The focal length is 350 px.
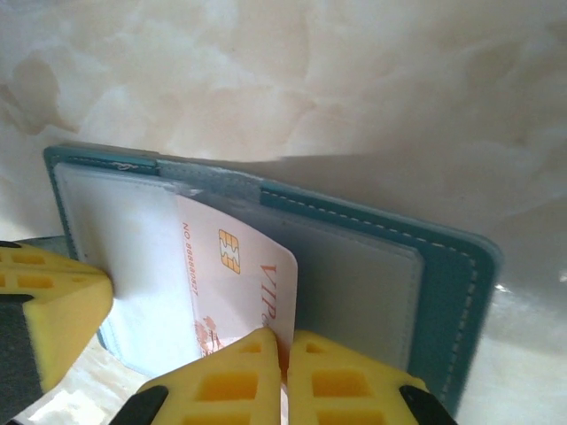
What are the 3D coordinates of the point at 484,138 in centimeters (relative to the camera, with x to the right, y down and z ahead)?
(4.3, -1.7, 7.4)

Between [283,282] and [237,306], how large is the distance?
0.083 feet

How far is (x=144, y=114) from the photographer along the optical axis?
0.366 ft

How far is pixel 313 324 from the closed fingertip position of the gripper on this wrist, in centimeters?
2.0

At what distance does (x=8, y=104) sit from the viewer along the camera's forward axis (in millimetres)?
141

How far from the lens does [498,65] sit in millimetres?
68

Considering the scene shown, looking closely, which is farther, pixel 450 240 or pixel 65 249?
pixel 65 249

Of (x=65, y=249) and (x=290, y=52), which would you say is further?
(x=65, y=249)

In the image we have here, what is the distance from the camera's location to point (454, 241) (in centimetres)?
8.4

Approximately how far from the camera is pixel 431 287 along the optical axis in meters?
0.09

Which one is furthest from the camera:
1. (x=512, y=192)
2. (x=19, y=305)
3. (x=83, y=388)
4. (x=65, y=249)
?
(x=83, y=388)

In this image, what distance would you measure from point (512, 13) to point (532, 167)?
30mm

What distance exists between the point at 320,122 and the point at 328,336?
0.07 metres

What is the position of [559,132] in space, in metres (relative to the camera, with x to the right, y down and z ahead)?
(0.054, -0.016, 0.068)

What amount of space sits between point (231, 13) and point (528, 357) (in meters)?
0.12

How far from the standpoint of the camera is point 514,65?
67 millimetres

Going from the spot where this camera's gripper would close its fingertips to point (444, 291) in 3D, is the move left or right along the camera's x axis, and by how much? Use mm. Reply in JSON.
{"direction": "right", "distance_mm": 41}

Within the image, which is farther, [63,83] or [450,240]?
[63,83]

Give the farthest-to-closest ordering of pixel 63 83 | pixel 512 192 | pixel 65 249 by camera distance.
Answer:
pixel 65 249 → pixel 63 83 → pixel 512 192

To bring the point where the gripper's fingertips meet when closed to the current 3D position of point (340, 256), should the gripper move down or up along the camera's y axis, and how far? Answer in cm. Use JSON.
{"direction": "up", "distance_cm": 2.4}

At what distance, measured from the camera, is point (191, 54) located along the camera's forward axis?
0.10 m

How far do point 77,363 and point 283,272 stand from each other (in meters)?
0.19

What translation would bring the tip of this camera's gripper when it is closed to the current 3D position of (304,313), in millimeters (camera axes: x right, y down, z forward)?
(6, -4, 18)

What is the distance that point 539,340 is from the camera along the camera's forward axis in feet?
0.28

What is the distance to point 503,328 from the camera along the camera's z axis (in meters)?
0.09

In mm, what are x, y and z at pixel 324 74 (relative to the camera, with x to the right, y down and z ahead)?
(10, -34, 83)
